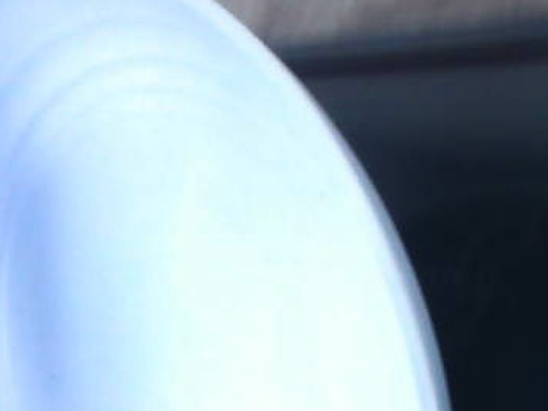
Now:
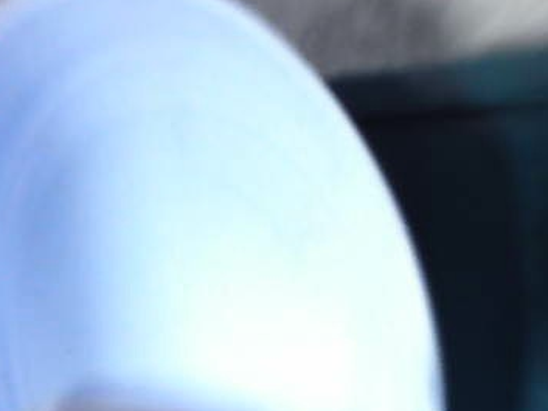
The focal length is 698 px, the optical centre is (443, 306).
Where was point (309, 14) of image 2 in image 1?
out of view
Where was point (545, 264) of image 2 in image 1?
out of view
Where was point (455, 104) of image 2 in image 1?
out of view
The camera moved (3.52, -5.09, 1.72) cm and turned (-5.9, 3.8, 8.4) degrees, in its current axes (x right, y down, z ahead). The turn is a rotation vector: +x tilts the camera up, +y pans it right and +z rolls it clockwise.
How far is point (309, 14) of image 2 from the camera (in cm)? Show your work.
In image 1: out of view, so can't triangulate
Depth ≈ 17.9 cm
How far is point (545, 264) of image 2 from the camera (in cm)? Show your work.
In image 1: out of view, so can't triangulate
Depth ≈ 15.7 cm
